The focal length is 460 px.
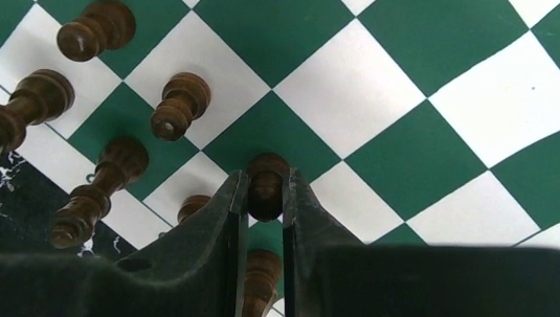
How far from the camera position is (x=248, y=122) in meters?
0.16

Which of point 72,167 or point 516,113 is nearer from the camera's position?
point 516,113

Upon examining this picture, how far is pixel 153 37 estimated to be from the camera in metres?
0.15

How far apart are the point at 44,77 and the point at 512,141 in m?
0.16

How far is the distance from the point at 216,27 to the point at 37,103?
2.53 inches

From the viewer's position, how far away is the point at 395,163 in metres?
0.16

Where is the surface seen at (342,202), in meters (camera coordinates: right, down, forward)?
(0.024, 0.017, 0.175)

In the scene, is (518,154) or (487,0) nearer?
(487,0)

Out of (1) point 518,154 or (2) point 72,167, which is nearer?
(1) point 518,154

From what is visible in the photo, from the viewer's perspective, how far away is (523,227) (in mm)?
172

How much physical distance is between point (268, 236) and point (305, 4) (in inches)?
3.71

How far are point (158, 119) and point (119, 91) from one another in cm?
3.5

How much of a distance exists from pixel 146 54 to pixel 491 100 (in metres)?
0.12

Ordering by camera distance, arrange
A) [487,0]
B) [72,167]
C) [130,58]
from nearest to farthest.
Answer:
[487,0] < [130,58] < [72,167]

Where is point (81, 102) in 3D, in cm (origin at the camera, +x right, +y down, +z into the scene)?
(-7.2, -2.1, 16.4)

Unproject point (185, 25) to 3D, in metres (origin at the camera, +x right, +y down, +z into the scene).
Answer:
(-0.031, -0.043, 0.146)

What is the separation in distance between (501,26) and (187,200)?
12.6 centimetres

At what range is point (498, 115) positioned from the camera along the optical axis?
0.493 ft

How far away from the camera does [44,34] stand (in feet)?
0.50

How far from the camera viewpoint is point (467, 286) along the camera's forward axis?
33 millimetres

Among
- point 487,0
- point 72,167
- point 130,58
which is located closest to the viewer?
point 487,0

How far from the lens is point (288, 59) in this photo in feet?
0.48

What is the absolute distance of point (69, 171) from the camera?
0.18 m
